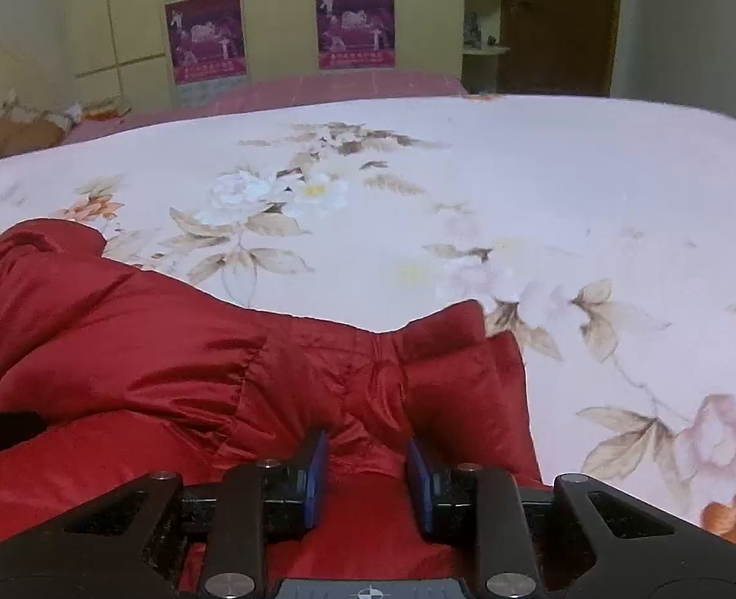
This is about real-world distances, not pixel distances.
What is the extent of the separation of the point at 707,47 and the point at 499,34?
1249 mm

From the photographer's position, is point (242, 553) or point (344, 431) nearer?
point (242, 553)

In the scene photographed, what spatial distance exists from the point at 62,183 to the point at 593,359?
50.5 centimetres

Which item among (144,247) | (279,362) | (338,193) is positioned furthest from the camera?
(338,193)

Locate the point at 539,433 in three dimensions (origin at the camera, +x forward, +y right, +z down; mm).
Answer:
(169, 65, 50)

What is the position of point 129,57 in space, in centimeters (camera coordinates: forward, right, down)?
(203.0, -122.1, -126.8)

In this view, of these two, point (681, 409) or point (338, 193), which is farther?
point (338, 193)

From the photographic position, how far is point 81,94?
6.833 ft

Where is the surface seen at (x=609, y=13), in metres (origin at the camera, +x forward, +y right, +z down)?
(2.418, 1.545, -1.888)

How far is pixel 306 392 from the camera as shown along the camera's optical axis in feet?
0.496

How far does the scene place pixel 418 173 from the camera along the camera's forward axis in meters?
0.366

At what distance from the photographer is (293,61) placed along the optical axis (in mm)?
2172

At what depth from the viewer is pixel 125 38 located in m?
1.962

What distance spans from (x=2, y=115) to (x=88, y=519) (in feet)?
6.908

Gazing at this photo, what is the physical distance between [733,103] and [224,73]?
8.487ft

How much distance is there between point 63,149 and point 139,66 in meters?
1.996

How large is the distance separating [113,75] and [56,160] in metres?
2.093

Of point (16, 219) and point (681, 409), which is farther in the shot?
point (16, 219)

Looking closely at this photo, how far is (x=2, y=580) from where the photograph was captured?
0.146ft

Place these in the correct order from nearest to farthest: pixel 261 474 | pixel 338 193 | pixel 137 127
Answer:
1. pixel 261 474
2. pixel 338 193
3. pixel 137 127

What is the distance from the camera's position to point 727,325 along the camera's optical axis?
0.214 metres

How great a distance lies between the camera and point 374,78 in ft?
5.862

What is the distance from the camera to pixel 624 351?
0.666 ft
